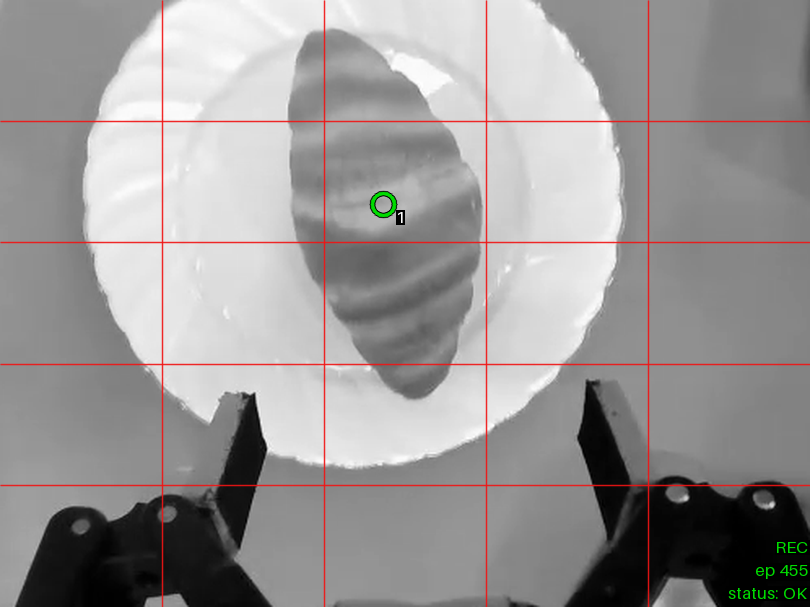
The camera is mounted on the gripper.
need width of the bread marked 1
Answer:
2.7 in
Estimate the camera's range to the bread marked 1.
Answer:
7.6 in
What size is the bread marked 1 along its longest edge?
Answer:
5.0 in
